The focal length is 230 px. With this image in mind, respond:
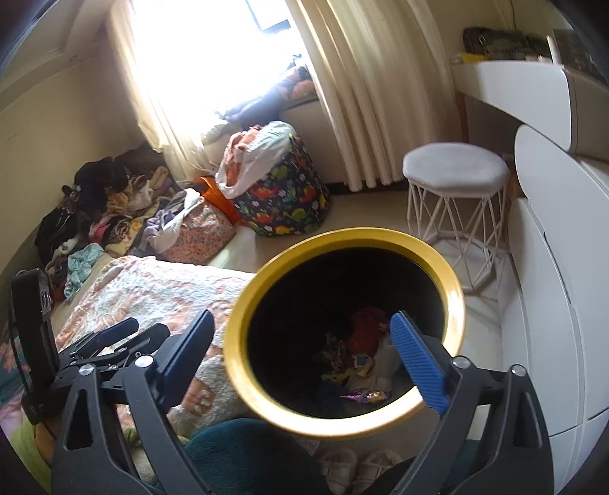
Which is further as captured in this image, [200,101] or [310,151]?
[200,101]

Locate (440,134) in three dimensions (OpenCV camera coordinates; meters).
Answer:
(0.664, -0.560, 0.886)

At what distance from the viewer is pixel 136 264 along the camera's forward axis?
1.962 ft

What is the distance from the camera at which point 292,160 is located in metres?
1.105

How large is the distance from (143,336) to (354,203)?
1344 millimetres

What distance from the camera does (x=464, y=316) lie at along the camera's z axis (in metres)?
0.169

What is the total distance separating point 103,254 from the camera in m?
1.138

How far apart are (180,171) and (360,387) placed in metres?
1.884

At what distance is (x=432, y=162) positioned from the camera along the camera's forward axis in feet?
1.914

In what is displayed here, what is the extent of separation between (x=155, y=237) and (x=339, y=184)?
47.51 inches

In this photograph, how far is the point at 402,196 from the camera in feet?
4.106

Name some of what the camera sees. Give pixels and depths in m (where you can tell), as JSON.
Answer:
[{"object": "white cabinet", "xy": [563, 305]}, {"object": "white stool", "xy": [457, 190], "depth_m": 0.479}]

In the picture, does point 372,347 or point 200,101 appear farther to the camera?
point 200,101

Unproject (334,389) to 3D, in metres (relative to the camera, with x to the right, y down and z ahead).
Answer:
(0.055, 0.241, 0.351)

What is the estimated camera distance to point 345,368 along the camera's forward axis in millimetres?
375

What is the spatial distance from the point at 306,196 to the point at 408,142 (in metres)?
0.620

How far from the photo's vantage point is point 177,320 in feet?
1.133
